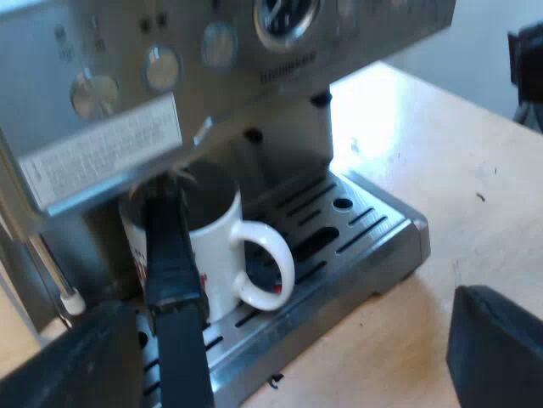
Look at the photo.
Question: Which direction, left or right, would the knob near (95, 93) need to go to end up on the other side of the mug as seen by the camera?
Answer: right

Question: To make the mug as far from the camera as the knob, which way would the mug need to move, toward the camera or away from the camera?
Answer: toward the camera

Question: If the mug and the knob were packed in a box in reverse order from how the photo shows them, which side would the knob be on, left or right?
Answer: right

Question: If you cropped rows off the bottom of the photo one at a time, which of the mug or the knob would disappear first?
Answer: the mug

